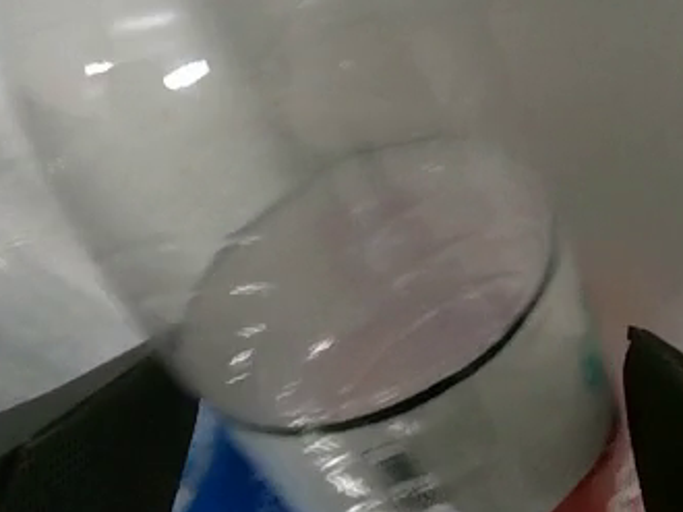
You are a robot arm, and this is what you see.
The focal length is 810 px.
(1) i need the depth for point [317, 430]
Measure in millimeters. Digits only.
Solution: 110
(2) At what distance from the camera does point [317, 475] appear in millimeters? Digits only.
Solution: 117
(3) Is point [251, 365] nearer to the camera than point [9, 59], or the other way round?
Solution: point [251, 365]
